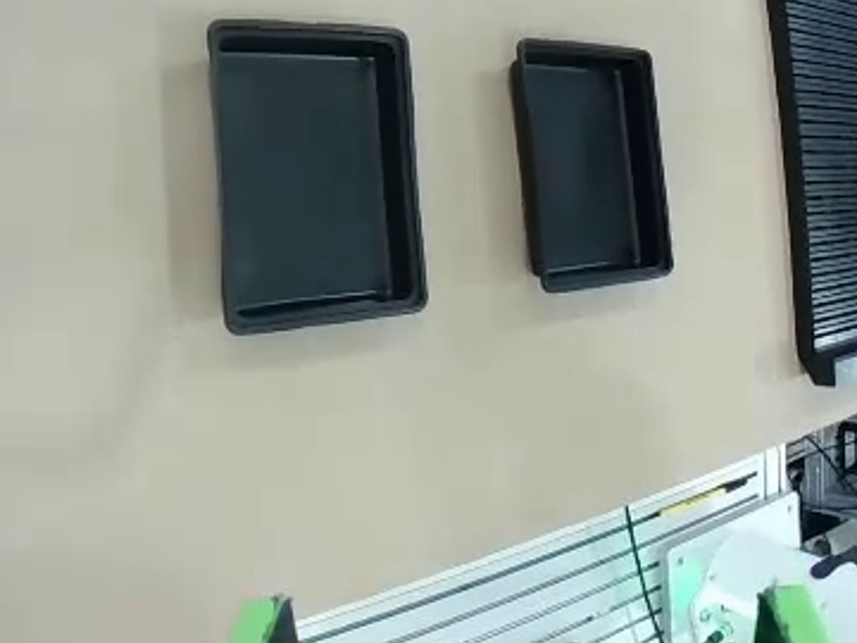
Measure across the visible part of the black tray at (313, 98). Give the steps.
Real size ≈ 18.8 cm
Edge pixels: (309, 27), (325, 322)
Size in the image = √((325 - 309)² + (322 - 27)²) = 295 px
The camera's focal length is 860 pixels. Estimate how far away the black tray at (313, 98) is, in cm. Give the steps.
Distance = focal length × real size / size in the image = 860 × 18.8 / 295 = 54.8 cm
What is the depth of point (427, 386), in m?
0.606
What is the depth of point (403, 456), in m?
0.597
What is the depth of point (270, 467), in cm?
53.7
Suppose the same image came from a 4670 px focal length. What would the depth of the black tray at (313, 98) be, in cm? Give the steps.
Distance = focal length × real size / size in the image = 4670 × 18.8 / 295 = 297.6 cm
